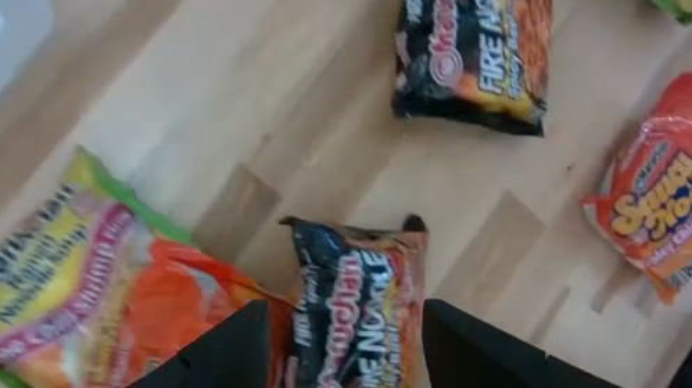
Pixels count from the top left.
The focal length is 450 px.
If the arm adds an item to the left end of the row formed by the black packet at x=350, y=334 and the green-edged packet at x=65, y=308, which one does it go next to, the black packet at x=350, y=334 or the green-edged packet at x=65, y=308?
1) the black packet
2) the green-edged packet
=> 2
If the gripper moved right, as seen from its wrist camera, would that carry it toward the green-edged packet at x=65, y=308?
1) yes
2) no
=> 2
